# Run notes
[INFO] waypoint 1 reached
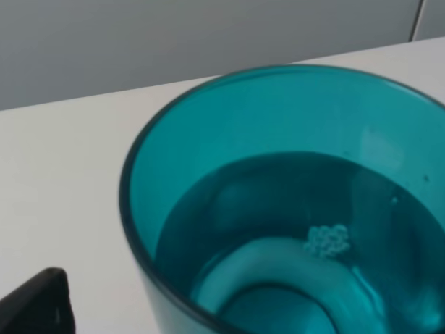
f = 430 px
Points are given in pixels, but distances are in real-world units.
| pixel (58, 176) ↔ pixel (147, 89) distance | 0.083 meters |
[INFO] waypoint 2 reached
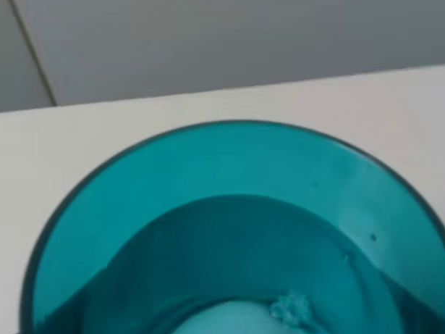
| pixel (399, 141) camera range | 0.254 meters |
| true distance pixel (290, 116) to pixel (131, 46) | 0.186 meters |
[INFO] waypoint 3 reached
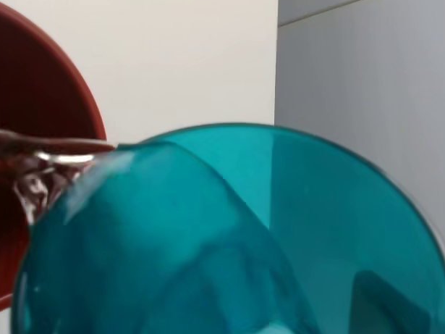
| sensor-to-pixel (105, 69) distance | 0.251 meters |
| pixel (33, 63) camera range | 0.138 meters |
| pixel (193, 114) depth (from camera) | 0.306 meters |
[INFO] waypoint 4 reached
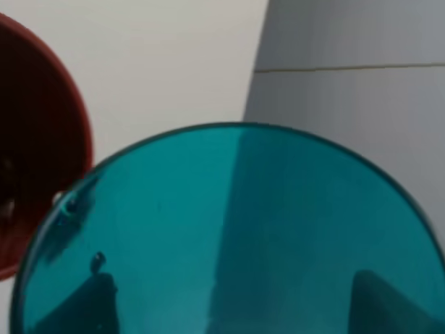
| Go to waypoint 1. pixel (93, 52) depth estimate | 0.380 meters |
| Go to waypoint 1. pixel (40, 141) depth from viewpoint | 0.240 meters |
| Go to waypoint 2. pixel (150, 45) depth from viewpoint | 0.388 meters |
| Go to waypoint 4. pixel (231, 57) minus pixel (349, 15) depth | -0.168 meters |
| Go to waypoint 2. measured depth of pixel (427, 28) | 0.409 meters |
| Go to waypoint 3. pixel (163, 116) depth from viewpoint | 0.284 meters |
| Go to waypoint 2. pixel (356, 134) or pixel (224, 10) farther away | pixel (224, 10) |
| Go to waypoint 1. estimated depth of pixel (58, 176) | 0.221 meters |
